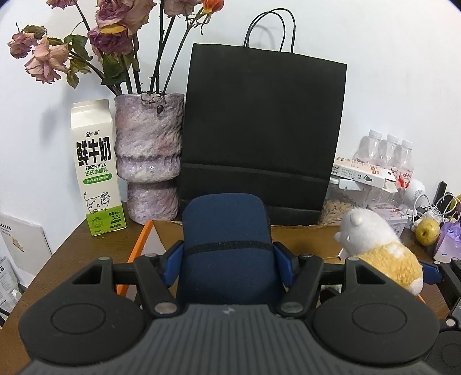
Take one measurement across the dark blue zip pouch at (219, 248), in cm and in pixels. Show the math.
Actual size ~ 5.8 cm
Endpoints: (184, 249), (273, 248)
Apparent size = sqrt((273 - 184)**2 + (249 - 248)**2) = 89 px
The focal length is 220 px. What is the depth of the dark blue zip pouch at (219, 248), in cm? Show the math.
Distance from the camera = focal length * actual size / apparent size = 220 * 5.8 / 89 = 14.3 cm
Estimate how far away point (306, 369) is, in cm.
3.4
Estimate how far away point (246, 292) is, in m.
0.11
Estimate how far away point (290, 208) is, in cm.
36.9
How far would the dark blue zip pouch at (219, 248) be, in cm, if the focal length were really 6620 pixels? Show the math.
Distance from the camera = focal length * actual size / apparent size = 6620 * 5.8 / 89 = 431.4 cm
